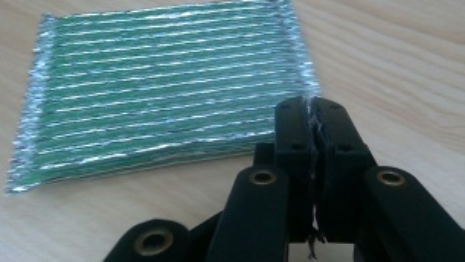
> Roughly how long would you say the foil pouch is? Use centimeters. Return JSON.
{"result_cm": 14.2}
